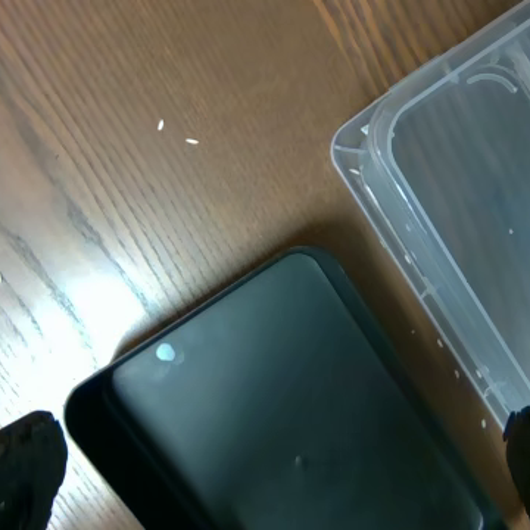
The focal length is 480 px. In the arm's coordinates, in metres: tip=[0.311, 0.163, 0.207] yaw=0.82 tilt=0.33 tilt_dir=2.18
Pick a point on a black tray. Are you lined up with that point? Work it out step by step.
Black tray: pixel (278, 398)
Where the gripper would land: (256, 273)
Error right in the picture ≈ 0.015 m
Error up in the picture ≈ -0.087 m
Picture right, in the arm's axes = (cos(yaw), sin(yaw)) = (cos(0.82), sin(0.82)) = (0.682, 0.731)
Picture up, in the arm's axes = (-sin(yaw), cos(yaw)) = (-0.731, 0.682)
Move = error right × picture right + error up × picture up = 0.015 × (0.682, 0.731) + (-0.087) × (-0.731, 0.682) = (0.074, -0.048) m
Goal = tip + move = (0.311, 0.163) + (0.074, -0.048) = (0.385, 0.115) m
Length of the move = √(0.074² + (-0.048)²) = 0.088 m
Lined up (within 0.02 m)? 0.088 ≥ 0.02, so no
